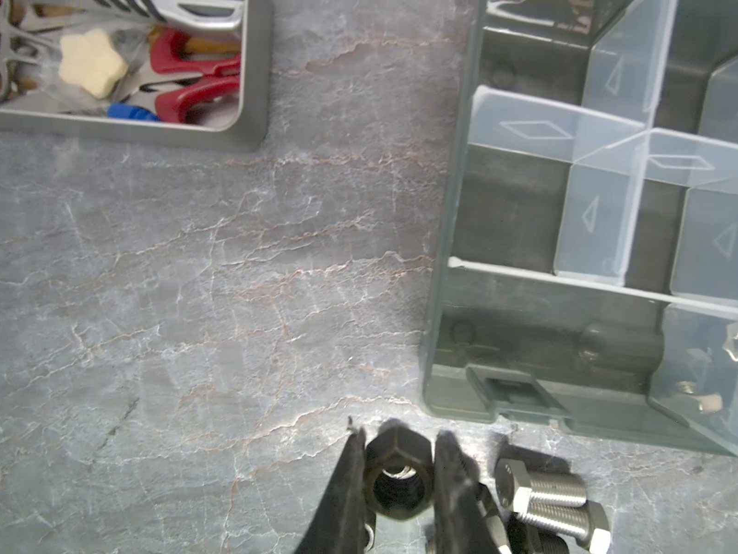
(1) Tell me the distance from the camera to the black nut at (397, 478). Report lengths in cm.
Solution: 9.5 cm
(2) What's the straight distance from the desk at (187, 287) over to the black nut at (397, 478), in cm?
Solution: 15.9 cm
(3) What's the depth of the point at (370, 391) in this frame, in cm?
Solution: 18.9 cm
